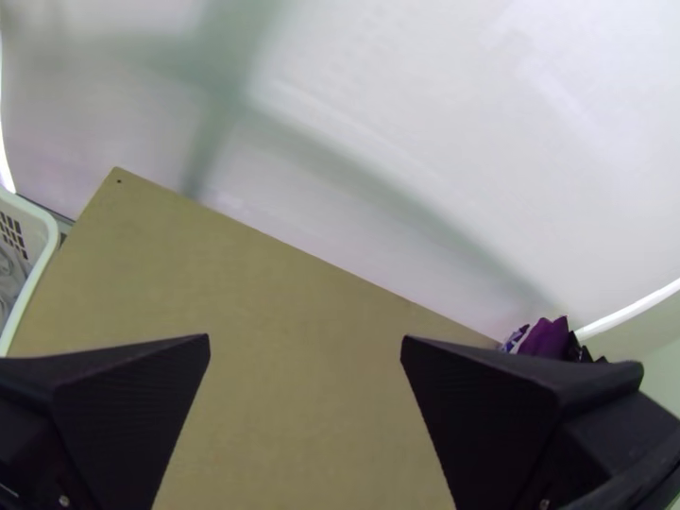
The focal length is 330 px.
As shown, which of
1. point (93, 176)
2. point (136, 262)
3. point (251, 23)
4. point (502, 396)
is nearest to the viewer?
point (502, 396)

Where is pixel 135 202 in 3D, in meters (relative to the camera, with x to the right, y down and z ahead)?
(-0.316, -0.084, 0.431)

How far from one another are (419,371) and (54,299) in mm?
442

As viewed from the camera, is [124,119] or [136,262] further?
[124,119]

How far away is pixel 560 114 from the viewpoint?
391 millimetres

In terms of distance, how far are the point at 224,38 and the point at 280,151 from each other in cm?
21.5

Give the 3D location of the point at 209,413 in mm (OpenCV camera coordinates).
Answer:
(-163, 204, 358)

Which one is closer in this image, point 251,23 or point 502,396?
point 502,396

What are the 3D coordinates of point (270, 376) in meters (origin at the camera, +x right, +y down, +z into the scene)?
(-0.096, 0.172, 0.431)

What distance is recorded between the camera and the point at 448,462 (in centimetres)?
7.5

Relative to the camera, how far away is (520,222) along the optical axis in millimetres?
596

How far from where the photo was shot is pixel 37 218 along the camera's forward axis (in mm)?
326

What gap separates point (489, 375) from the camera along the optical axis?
6.5 cm

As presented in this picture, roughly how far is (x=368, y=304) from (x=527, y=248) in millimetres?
396

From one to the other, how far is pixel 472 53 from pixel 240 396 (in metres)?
0.559

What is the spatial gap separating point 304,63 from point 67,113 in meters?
0.458

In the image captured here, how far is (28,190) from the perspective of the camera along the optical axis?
0.542 metres

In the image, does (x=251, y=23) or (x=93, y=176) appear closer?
(x=251, y=23)

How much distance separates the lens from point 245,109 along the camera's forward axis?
1.485ft

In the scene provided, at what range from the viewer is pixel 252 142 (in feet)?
1.657

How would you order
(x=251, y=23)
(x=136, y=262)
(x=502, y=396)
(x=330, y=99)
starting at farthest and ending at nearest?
1. (x=330, y=99)
2. (x=136, y=262)
3. (x=251, y=23)
4. (x=502, y=396)

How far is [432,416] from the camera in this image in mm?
87

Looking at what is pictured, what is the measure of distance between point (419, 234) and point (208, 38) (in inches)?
20.64
